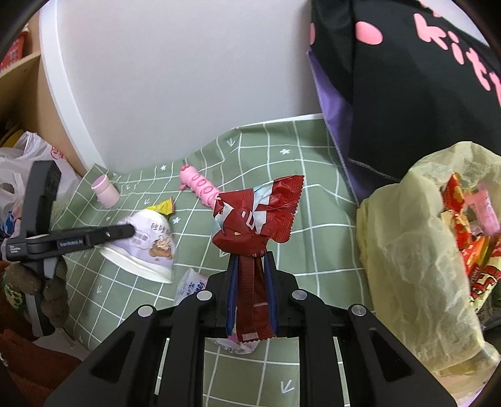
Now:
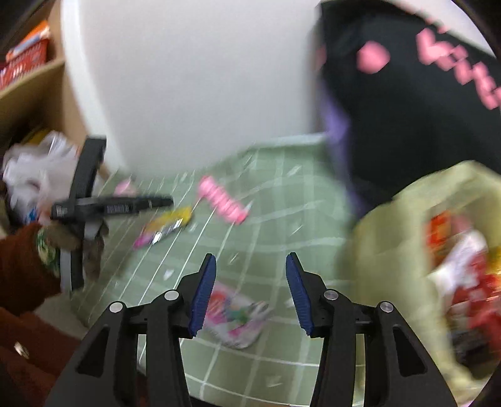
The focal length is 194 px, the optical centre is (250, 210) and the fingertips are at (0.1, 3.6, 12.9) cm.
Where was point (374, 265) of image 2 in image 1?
[386, 251]
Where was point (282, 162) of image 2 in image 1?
[271, 145]
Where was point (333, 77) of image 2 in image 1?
[325, 56]
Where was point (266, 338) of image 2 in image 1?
[269, 342]
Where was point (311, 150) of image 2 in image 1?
[303, 132]
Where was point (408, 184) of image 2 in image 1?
[414, 163]
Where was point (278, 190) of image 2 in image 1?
[268, 175]
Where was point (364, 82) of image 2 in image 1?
[361, 58]
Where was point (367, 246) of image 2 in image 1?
[375, 231]
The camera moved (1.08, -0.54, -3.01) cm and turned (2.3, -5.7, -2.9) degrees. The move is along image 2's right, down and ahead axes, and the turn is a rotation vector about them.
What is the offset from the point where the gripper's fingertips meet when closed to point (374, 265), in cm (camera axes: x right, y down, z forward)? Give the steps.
Same point in image 1: (386, 251)
Lens distortion: too large to triangulate
Depth ≈ 12.8 cm
Right of the camera ≈ 9.9 cm
Down from the camera ≈ 4.4 cm
Offset = (right, down, depth) − fingertips = (9.9, 4.4, 12.8) − (0.1, 3.6, 12.9) = (9.8, 0.8, -0.1) cm
If I closed now, would that point be between the fingertips? no
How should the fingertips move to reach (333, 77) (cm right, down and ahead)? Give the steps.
Same point in image 1: (325, 56)
Lens distortion: too large to triangulate
Depth ≈ 19.6 cm
Right of the camera ≈ 11.1 cm
Down from the camera ≈ -17.7 cm
Offset = (right, down, depth) − fingertips = (11.1, -17.7, 19.6) − (0.1, 3.6, 12.9) = (11.0, -21.3, 6.7) cm
If I closed now, would that point be between the fingertips? no
